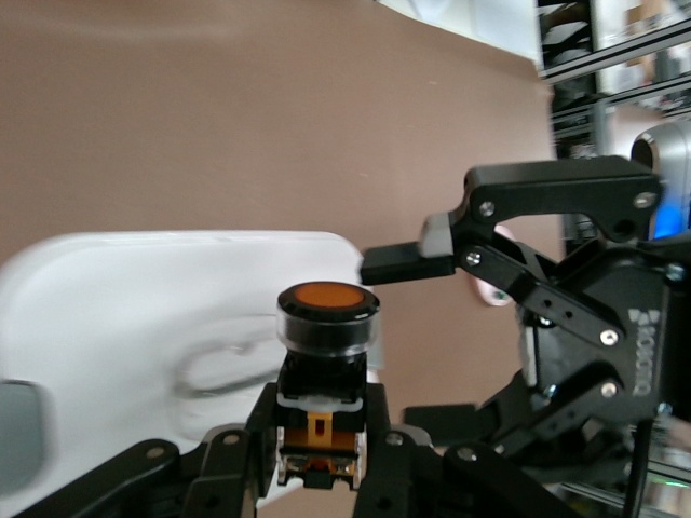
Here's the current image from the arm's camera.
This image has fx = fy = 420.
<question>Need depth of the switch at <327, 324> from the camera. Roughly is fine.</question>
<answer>about 13 centimetres</answer>
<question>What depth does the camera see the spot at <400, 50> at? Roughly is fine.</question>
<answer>about 75 centimetres</answer>
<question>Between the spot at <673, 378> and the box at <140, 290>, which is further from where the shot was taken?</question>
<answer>the box at <140, 290></answer>
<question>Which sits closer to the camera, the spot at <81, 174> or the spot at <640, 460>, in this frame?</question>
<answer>the spot at <640, 460></answer>
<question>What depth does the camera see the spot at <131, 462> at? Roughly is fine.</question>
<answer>about 11 centimetres</answer>
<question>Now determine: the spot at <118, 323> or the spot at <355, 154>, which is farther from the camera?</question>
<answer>the spot at <355, 154></answer>
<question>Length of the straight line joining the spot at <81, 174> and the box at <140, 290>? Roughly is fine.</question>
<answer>about 19 centimetres</answer>
